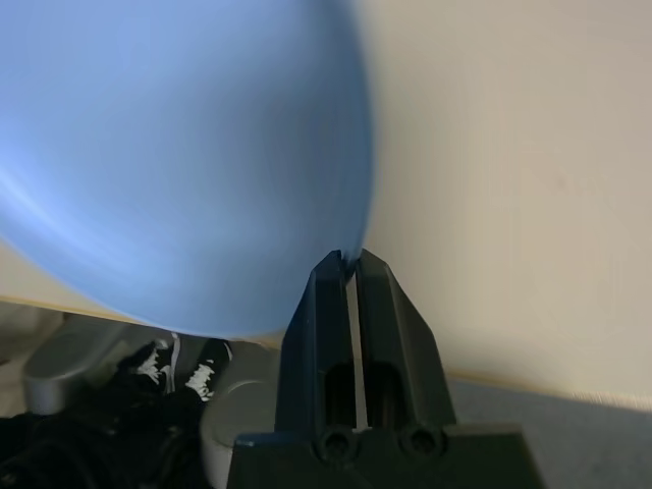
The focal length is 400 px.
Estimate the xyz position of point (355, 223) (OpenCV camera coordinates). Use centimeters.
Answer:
(1.3, -0.8, 14.8)

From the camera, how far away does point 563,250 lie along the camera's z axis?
12.8cm

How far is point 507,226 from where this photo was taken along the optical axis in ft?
0.44

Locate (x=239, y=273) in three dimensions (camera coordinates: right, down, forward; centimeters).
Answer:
(-3.3, 1.2, 16.4)

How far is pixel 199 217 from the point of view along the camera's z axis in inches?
6.53

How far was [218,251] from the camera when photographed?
0.546 ft

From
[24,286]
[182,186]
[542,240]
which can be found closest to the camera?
[542,240]

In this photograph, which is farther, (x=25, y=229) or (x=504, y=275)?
(x=25, y=229)

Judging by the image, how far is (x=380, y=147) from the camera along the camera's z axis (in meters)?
0.15

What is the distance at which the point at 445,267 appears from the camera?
0.14 meters

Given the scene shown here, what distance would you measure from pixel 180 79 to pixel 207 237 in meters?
0.06

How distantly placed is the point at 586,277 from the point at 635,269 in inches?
0.52

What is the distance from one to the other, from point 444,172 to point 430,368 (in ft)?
0.27

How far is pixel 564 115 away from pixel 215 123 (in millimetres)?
120

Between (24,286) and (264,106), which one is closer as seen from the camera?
(264,106)

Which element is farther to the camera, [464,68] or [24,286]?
[24,286]

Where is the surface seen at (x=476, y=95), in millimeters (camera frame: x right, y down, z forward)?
(54, -52, 138)

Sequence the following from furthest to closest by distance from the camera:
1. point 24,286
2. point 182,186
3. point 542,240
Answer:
point 24,286
point 182,186
point 542,240

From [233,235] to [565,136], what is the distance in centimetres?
12.4

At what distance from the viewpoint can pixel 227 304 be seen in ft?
0.54

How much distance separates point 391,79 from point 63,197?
146 millimetres

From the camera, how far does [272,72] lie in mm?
138

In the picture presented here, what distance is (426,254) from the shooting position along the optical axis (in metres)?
0.14
